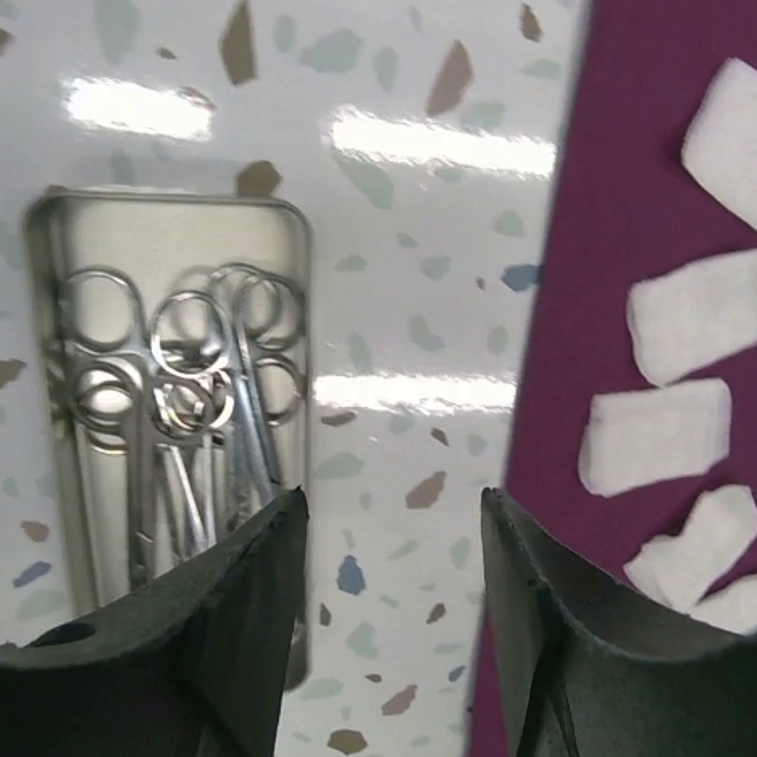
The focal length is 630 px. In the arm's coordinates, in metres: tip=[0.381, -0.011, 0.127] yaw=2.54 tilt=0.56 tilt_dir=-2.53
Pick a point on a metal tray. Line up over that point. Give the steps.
Metal tray: pixel (167, 241)
Spot straight below the gripper: (345, 366)
Offset right in the picture ≈ -0.062 m
Offset up in the picture ≈ 0.051 m
Picture right, in the arm's axes = (cos(yaw), sin(yaw)) = (cos(2.54), sin(2.54)) = (-0.824, 0.566)
Picture up, in the arm's axes = (-sin(yaw), cos(yaw)) = (-0.566, -0.824)
Move = offset right * picture right + offset up * picture up = -0.062 * (-0.824, 0.566) + 0.051 * (-0.566, -0.824) = (0.022, -0.077) m
Target = tip + move = (0.381, -0.011) + (0.022, -0.077) = (0.403, -0.088) m
Length of the move = sqrt(0.022^2 + (-0.077)^2) = 0.080 m
Lined up to begin with (within 0.02 m)? 0.080 >= 0.02, so no
